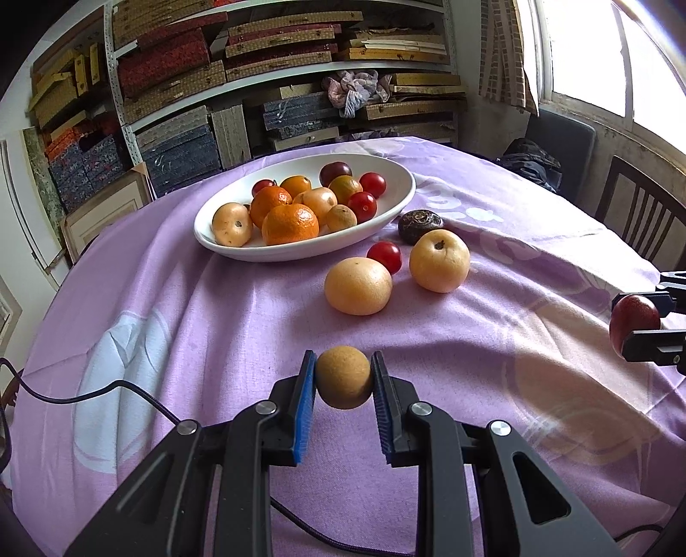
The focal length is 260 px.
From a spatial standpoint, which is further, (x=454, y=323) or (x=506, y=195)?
(x=506, y=195)

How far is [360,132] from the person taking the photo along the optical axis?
123.3 centimetres

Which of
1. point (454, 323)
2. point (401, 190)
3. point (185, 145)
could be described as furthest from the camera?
point (185, 145)

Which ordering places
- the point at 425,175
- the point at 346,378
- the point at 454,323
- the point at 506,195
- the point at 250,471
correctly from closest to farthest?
the point at 250,471, the point at 346,378, the point at 454,323, the point at 506,195, the point at 425,175

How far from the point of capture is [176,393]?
0.464 ft

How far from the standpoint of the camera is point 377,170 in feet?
1.07

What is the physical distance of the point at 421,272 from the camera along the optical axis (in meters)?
0.18

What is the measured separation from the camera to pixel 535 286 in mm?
174

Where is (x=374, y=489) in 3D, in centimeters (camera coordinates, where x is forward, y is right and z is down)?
(10.1, 1.5, 9.6)

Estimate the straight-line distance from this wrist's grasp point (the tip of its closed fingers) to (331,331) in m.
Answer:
0.04

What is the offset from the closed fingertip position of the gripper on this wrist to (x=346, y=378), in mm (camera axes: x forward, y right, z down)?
(-29, 1, 0)

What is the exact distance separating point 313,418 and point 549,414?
5.51 inches

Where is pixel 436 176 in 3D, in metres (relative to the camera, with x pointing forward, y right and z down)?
(0.364, 0.143, -0.179)

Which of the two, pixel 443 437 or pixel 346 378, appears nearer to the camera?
pixel 443 437

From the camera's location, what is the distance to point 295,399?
85mm

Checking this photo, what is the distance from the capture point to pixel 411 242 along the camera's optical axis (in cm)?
23.2

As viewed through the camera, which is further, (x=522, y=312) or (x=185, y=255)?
(x=185, y=255)

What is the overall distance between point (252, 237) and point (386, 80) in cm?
137.3

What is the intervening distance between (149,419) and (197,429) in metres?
0.12

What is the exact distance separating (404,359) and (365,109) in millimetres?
1329

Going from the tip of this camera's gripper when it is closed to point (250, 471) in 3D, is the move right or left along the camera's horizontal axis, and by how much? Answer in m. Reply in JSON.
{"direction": "left", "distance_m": 0.023}

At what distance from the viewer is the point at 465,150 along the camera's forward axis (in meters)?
1.44

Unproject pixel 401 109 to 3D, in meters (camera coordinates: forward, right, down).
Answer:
(1.125, 0.301, -0.959)

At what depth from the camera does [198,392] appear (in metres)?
0.14

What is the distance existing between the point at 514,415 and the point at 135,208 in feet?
4.85

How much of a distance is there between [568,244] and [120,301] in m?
0.51

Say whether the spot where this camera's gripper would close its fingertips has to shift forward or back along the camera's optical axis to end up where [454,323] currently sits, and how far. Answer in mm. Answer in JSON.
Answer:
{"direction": "forward", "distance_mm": 34}
